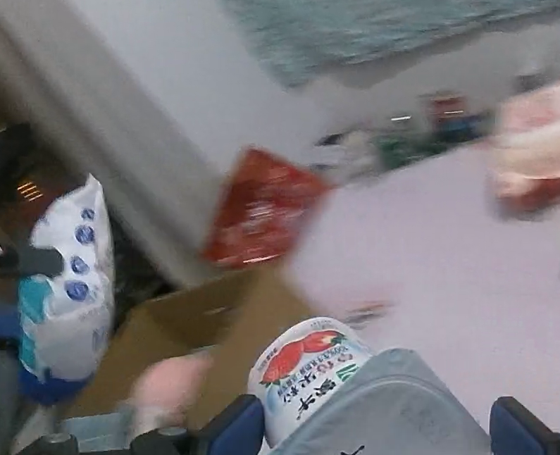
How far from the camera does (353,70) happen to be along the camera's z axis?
6.261 feet

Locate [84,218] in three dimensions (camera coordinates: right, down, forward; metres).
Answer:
(-0.127, -0.008, 0.325)

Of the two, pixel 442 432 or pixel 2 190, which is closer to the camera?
pixel 442 432

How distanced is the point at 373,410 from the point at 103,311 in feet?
0.746

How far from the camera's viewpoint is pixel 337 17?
5.771 feet

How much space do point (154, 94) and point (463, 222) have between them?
131.1cm

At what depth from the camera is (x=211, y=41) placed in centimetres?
185.9

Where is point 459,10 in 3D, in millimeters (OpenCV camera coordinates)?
(565, -739, 1577)

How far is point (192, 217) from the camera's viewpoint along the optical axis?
1.770 metres

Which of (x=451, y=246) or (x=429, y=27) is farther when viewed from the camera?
(x=429, y=27)

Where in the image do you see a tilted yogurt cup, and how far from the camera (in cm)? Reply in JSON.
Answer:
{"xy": [353, 437], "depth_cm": 11.4}

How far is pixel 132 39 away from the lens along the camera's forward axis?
1.611 m

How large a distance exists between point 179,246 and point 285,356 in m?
1.746

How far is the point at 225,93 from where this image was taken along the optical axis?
1.843 m

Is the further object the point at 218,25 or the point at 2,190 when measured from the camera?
the point at 2,190

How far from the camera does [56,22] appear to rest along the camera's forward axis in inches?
58.77

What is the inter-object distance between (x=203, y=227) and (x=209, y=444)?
1.696 metres

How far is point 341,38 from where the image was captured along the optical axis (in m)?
1.807
